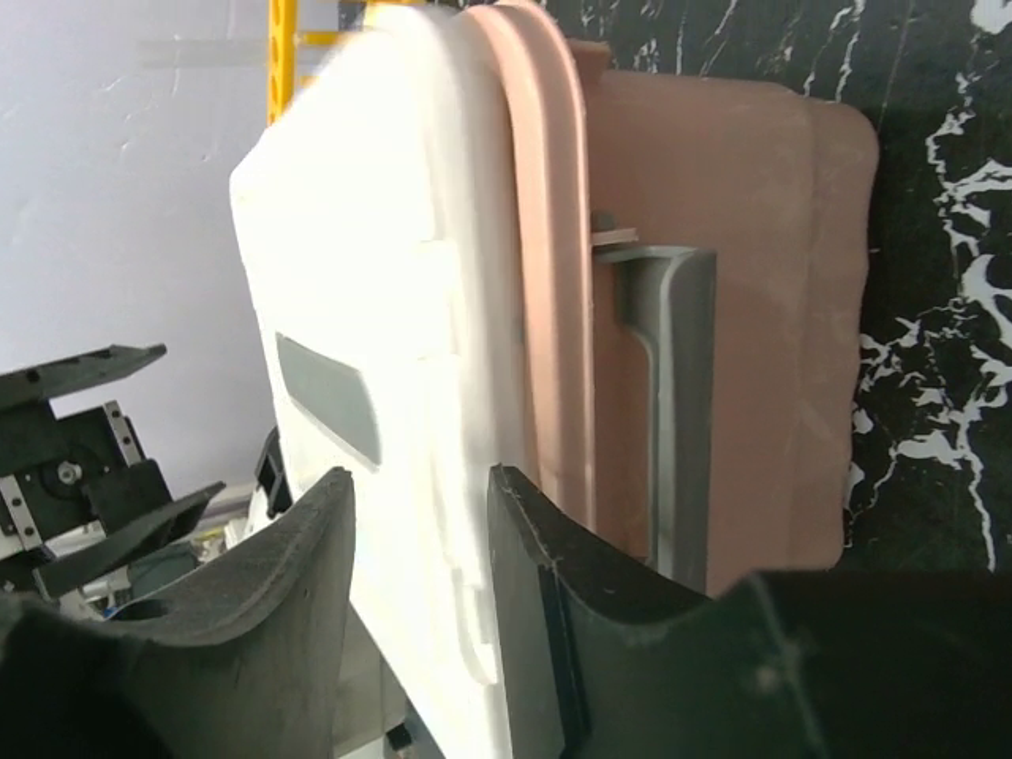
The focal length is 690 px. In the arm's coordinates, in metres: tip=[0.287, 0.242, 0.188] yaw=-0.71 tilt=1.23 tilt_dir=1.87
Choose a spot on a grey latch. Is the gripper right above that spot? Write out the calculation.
Grey latch: pixel (677, 411)
Going straight down, the gripper lands at: (535, 451)
Offset right in the picture: about 0.021 m
Offset up in the picture: about 0.014 m
Picture right, in the arm's axes = (cos(yaw), sin(yaw)) = (cos(-0.71), sin(-0.71)) = (0.758, -0.652)
Picture up, in the arm's axes = (-sin(yaw), cos(yaw)) = (0.652, 0.758)
Move = offset right * picture right + offset up * picture up = 0.021 * (0.758, -0.652) + 0.014 * (0.652, 0.758) = (0.025, -0.003) m
New position = tip + move = (0.287, 0.242) + (0.025, -0.003) = (0.312, 0.239) m
Length of the move = sqrt(0.025^2 + (-0.003)^2) = 0.025 m
Lined up (within 0.02 m)? 0.025 >= 0.02, so no
